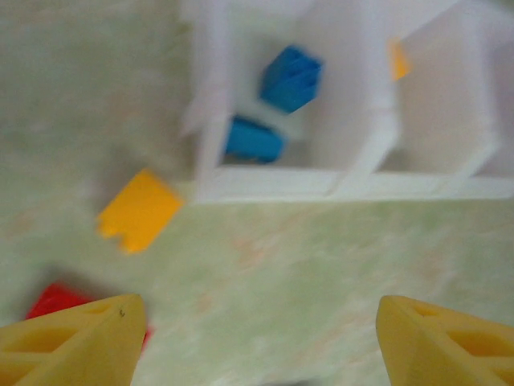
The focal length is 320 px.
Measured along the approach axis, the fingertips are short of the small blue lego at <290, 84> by 171 mm.
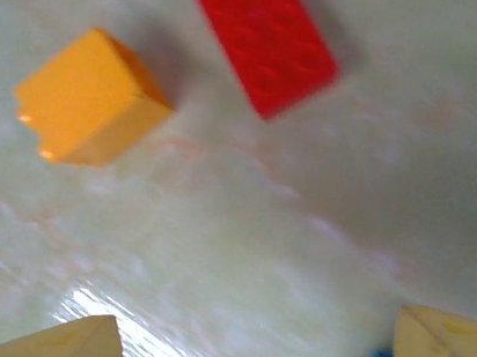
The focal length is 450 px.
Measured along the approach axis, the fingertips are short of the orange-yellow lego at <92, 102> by 76 mm.
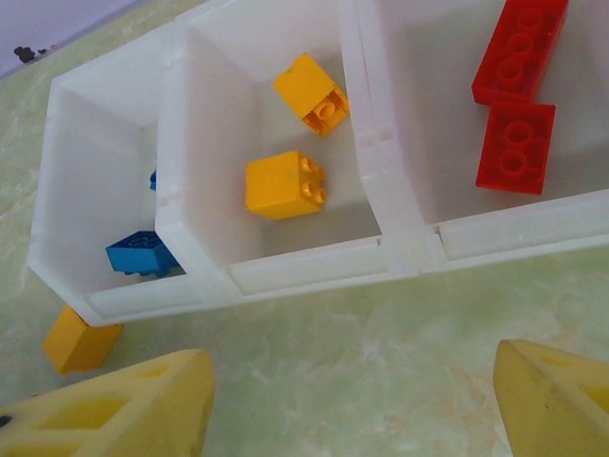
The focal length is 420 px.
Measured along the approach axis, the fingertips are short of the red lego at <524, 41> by 173 mm.
